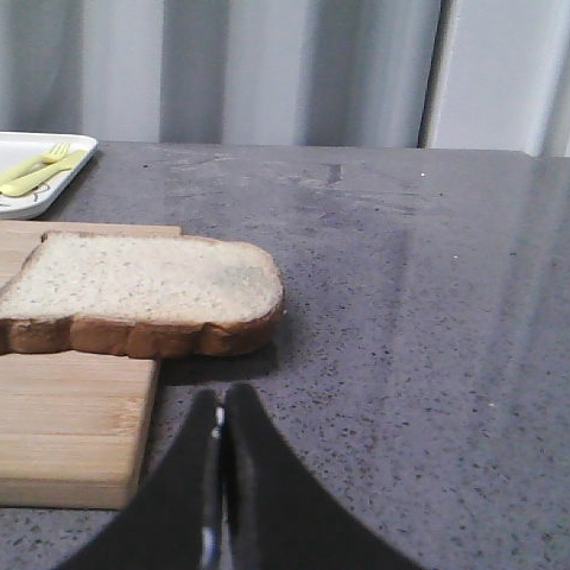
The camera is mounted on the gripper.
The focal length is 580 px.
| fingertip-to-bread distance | 17.0 centimetres |
